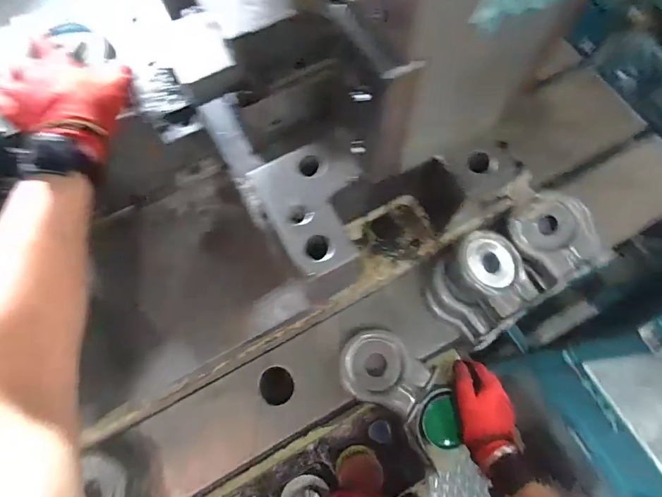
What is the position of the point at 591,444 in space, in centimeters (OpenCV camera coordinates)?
(55.6, 41.8, 86.8)

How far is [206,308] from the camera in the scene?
1.594 feet

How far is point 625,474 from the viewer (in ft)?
2.638

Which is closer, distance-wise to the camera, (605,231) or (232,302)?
(232,302)

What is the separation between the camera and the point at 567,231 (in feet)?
1.800

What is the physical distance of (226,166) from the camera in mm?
533

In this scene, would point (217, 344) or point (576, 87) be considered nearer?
point (217, 344)

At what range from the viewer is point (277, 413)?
59.8 cm

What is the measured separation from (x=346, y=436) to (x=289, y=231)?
0.323 meters

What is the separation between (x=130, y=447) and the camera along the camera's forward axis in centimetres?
52.5

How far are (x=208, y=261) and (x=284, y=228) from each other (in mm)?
143

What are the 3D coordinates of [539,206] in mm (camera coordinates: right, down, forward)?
(239, -48, 467)

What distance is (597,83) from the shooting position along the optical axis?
29.24 inches

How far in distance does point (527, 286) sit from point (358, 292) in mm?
226

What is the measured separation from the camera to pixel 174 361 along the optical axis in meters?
0.472

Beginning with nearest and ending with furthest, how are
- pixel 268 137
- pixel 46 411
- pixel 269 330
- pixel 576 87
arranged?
pixel 46 411, pixel 269 330, pixel 268 137, pixel 576 87

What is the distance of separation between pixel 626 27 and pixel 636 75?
0.168 meters

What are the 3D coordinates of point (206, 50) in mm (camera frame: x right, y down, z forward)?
(-147, -234, 482)

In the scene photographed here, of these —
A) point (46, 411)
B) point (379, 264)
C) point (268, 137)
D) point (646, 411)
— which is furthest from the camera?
point (646, 411)

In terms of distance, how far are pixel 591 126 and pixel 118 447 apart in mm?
950

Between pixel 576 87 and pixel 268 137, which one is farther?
pixel 576 87

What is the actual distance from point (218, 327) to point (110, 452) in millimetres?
217

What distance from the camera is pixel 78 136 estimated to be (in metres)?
0.332
